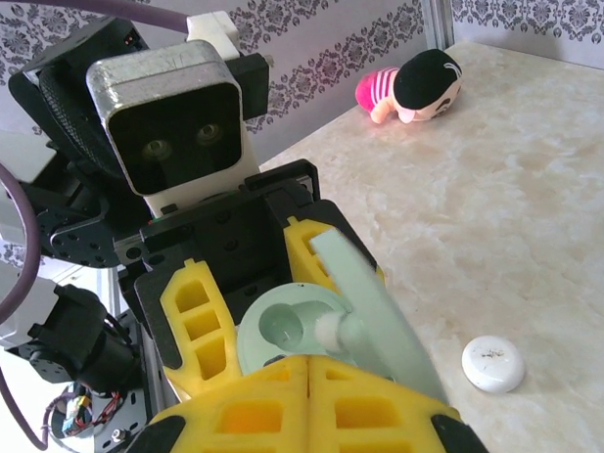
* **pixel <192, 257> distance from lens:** 143 mm.
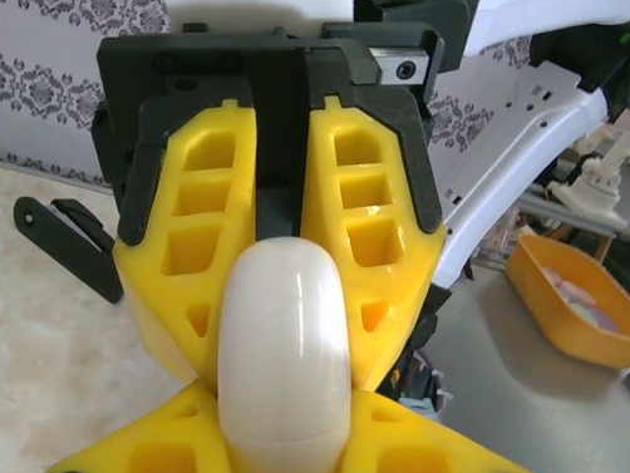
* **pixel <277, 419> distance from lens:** 68 mm.
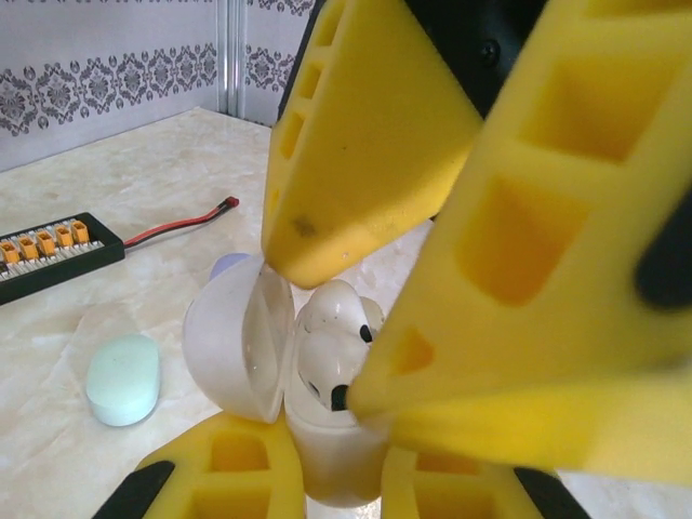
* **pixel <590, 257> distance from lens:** 30 mm.
